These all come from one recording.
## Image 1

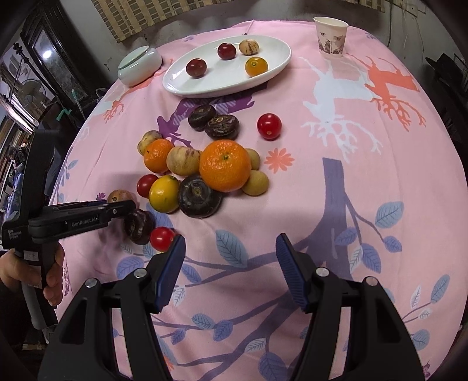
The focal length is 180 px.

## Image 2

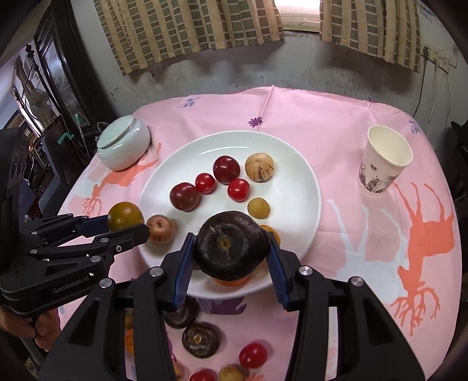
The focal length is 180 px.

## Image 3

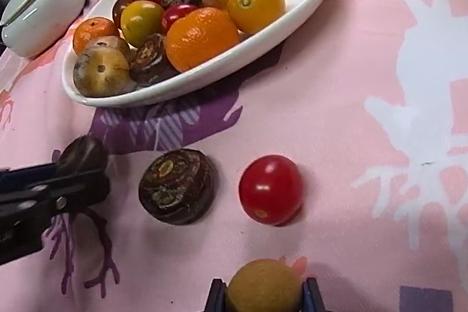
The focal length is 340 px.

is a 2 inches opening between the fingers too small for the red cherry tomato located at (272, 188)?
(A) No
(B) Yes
A
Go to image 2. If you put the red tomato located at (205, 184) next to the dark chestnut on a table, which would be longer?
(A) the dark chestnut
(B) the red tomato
A
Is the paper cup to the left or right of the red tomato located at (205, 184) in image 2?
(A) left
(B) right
B
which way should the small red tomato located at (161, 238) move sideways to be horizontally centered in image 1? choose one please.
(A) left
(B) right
B
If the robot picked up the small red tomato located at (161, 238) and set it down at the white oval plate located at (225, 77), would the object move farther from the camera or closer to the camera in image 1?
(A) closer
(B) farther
B
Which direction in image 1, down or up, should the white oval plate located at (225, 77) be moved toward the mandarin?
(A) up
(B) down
B
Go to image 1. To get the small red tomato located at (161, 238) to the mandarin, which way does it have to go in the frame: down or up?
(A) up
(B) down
A
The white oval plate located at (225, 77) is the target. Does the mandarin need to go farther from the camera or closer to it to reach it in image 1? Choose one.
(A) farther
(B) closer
A
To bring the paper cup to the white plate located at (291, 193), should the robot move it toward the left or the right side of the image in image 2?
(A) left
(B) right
A
